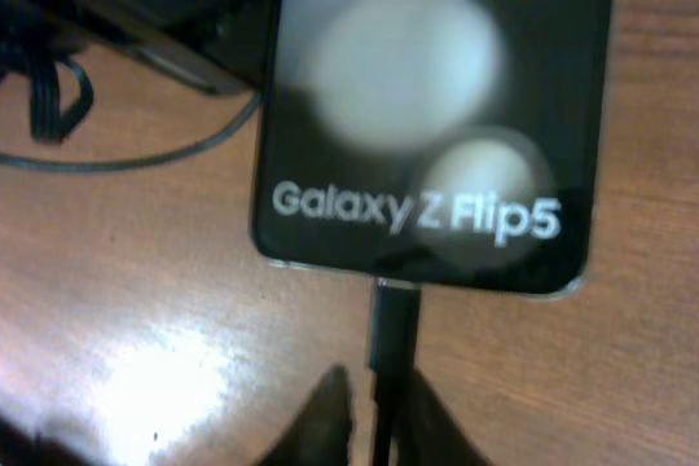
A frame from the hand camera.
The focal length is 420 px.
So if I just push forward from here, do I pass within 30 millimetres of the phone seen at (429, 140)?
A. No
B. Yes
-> A
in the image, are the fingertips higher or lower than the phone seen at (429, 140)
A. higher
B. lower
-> B
